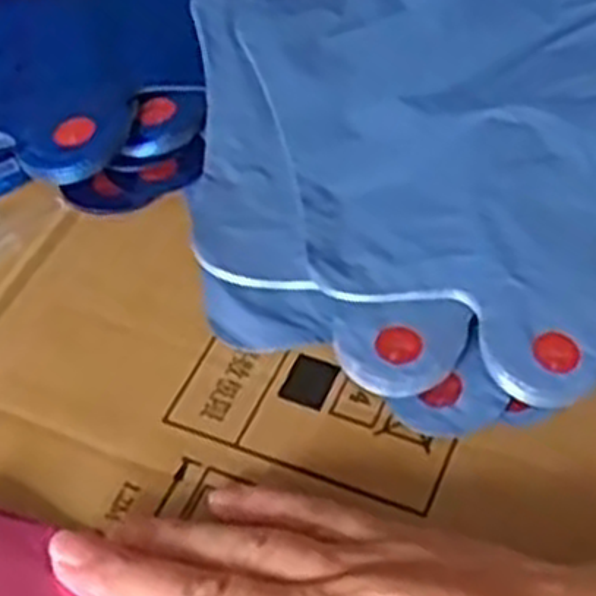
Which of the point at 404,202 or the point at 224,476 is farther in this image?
the point at 404,202

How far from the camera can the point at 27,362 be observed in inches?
15.22

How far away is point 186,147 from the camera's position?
443 millimetres

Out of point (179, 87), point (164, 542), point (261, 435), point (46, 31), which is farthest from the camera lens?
point (46, 31)

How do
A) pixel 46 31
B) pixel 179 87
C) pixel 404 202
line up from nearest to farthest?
pixel 404 202 < pixel 179 87 < pixel 46 31

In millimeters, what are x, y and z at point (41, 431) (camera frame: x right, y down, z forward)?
(-82, 42, 369)

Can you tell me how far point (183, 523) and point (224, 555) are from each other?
0.022 metres

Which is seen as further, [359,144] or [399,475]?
[359,144]

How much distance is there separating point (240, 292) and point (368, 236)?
0.049m

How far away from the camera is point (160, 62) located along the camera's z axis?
0.464 metres

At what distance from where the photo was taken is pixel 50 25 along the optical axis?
19.79 inches

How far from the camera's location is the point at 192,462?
1.177ft

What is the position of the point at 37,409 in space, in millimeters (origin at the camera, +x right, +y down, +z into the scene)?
(-85, 36, 374)

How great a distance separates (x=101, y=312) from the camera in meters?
0.396

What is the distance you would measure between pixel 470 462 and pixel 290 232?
0.358 feet

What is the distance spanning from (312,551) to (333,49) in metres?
0.239

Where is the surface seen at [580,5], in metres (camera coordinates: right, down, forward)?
(0.127, -0.132, 0.492)

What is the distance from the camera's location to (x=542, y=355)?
362 millimetres

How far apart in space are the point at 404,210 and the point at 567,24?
0.143 metres

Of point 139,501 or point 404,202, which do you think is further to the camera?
point 404,202

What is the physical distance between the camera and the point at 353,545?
312mm

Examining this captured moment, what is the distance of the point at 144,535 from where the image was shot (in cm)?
32.9

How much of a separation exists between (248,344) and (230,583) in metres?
0.101
